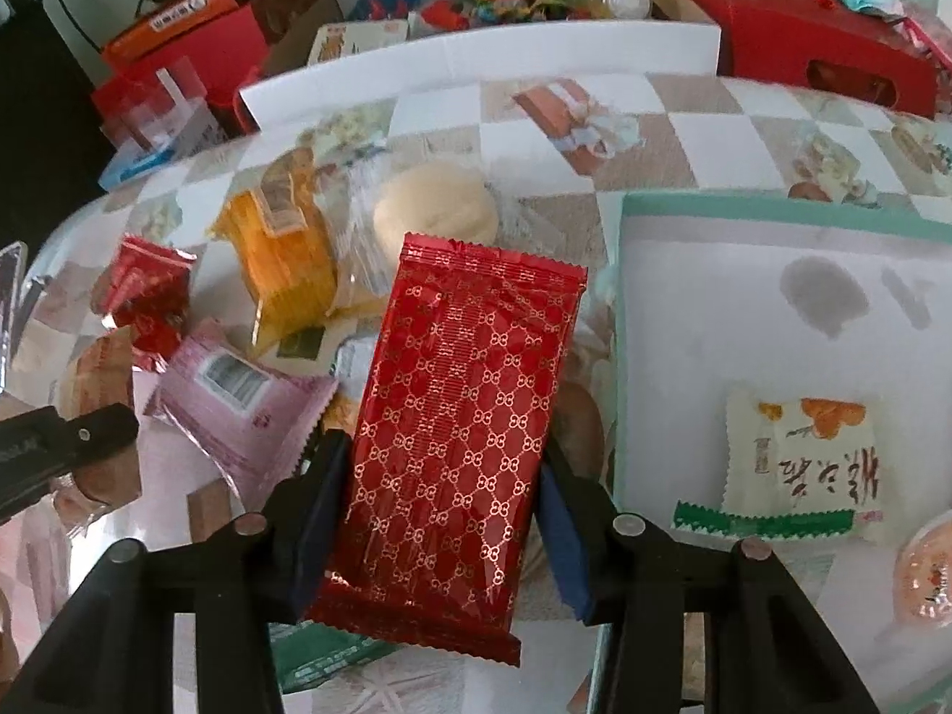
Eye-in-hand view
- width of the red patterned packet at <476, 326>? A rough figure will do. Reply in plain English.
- The real width of the red patterned packet at <476, 326> is roughly 44 millimetres.
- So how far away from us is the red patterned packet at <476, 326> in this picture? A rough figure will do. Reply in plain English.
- The distance from the camera to the red patterned packet at <476, 326> is 112 millimetres.
